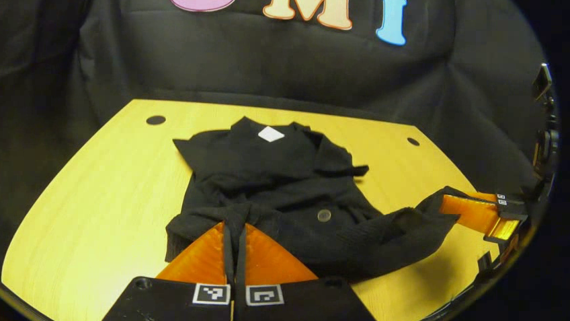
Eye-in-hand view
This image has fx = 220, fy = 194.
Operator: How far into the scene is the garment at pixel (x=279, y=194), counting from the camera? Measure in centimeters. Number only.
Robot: 29.9
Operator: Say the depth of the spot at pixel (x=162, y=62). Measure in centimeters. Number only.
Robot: 60.7
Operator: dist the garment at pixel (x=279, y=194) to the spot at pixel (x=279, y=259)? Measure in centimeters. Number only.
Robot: 19.7
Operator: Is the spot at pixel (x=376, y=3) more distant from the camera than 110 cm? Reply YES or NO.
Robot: NO
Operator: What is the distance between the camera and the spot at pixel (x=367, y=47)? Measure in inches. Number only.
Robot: 27.9
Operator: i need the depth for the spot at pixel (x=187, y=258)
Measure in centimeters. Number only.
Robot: 9.0
